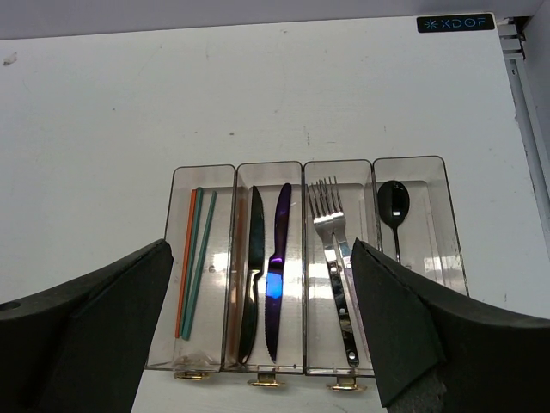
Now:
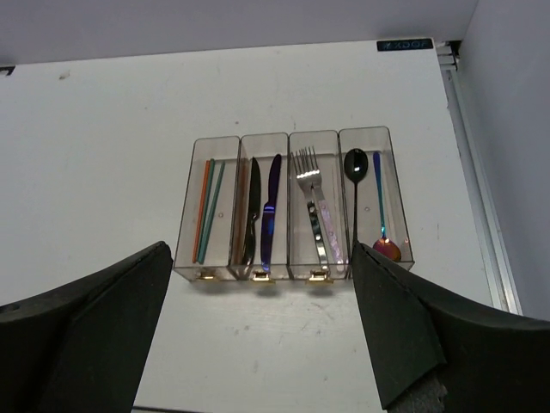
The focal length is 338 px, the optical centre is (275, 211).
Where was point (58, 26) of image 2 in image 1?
out of view
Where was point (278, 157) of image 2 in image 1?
[288, 186]
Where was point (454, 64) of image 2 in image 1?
[520, 51]
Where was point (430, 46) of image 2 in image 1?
[490, 26]
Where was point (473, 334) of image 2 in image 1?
on the gripper
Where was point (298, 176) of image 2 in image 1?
[315, 220]
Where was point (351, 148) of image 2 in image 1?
[387, 179]
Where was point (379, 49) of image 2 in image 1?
[421, 29]
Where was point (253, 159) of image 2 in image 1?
[254, 189]
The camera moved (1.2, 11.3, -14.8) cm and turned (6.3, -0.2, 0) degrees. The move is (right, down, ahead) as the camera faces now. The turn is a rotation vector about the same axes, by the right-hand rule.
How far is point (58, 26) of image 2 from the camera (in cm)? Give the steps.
Same point in image 1: out of view, so can't triangulate
Depth ~ 73.1 cm
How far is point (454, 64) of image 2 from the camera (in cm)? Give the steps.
Same point in image 1: (520, 51)
Lens distortion: small
Without the rotation = (520, 51) rotated by (-6.3, 0.2, 0) degrees = (511, 94)
Parallax in x = 511 - 454 = 57 px
Pixels from centre = 511 - 275 = 236 px
Depth = (focal length * move right - pixels from centre * move ahead) / parallax = (338 * 1.2 - 236 * (-14.8)) / 57 = (405.6 - (-3492.8)) / 57 = 3898.4 / 57 = 68.4 cm
